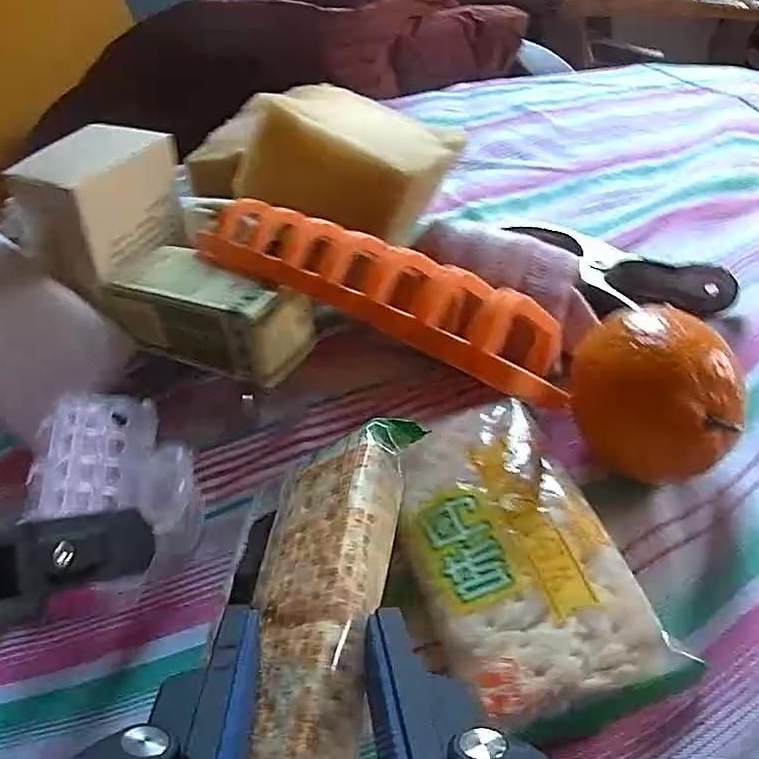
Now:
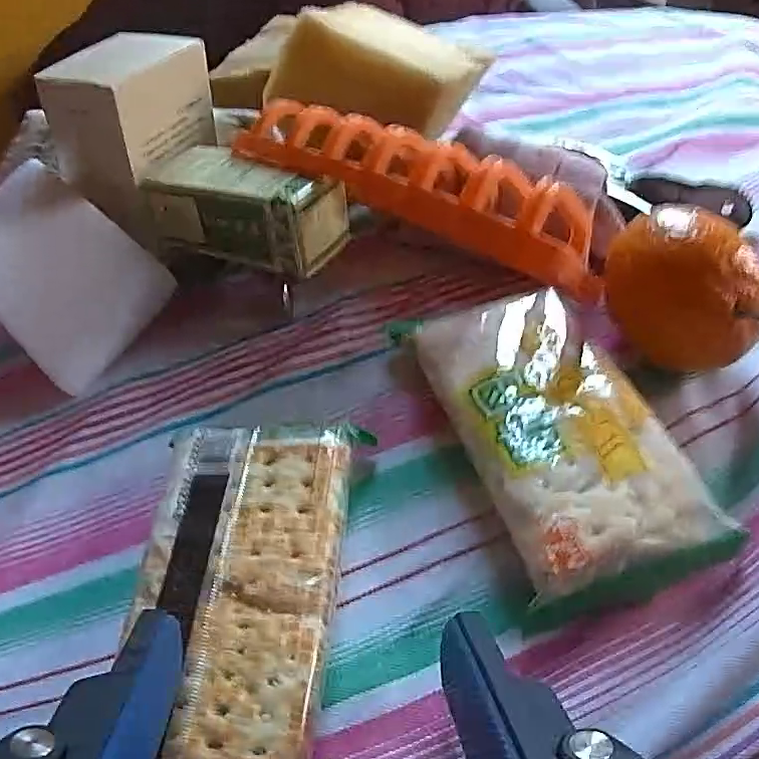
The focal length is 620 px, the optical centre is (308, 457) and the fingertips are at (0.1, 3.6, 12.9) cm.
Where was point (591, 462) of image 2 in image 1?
[540, 597]
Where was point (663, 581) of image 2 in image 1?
[612, 717]
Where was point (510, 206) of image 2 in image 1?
[469, 316]
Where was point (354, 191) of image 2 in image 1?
[313, 299]
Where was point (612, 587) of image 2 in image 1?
[556, 726]
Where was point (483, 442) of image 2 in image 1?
[430, 574]
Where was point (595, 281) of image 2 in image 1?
[560, 392]
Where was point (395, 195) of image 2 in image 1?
[352, 305]
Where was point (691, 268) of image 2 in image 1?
[658, 380]
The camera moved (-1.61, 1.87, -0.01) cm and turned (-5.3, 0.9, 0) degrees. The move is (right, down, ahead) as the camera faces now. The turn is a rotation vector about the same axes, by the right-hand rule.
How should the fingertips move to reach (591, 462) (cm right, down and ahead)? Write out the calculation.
Same point in image 1: (540, 597)
Lens distortion: too large to triangulate
Estimated depth ≈ 13.6 cm
Right of the camera ≈ 6.7 cm
Down from the camera ≈ 0.1 cm
From the fingertips = (right, down, depth) - fingertips = (6.7, 0.1, 13.6) - (0.1, 3.6, 12.9) = (6.6, -3.5, 0.7) cm
Between the fingers? no
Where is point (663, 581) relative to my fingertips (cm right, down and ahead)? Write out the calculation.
Same point in image 1: (612, 717)
Lens distortion: noticeable, but triangulation still works here
Without the rotation = (612, 717) rotated by (5.3, -0.9, 0) degrees = (590, 650)
Disparity in x = 590 - 663 = -73 px
Pixels from centre = 590 - 308 = 282 px
Depth = (focal length × move right - pixels from centre × move ahead) / disparity = (620 × (-1.61) - 282 × (-0.01)) / (-73) = (-998.2 - (-2.82)) / (-73) = -995.38 / (-73) = 13.6 cm
Right of the camera ≈ 9.0 cm
Down from the camera ≈ 3.1 cm
From the fingertips = (right, down, depth) - fingertips = (9.0, 3.1, 13.6) - (0.1, 3.6, 12.9) = (8.9, -0.5, 0.7) cm
Between the fingers? no
